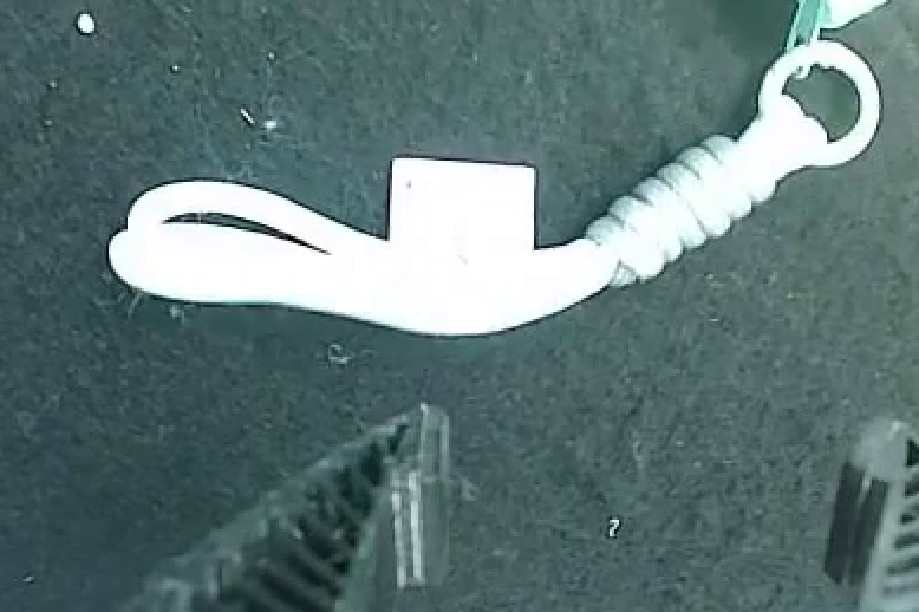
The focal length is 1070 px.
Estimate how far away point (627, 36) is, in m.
0.216
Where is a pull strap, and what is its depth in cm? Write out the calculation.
Location: (367, 258)
Endpoints: (157, 296), (873, 139)
Apparent size = sqrt((873 - 157)**2 + (296 - 139)**2) = 733 px
Actual size ~ 15.2 cm
Distance = focal length * actual size / apparent size = 1070 * 15.2 / 733 = 22.2 cm
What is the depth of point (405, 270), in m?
0.221
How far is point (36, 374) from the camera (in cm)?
22.8
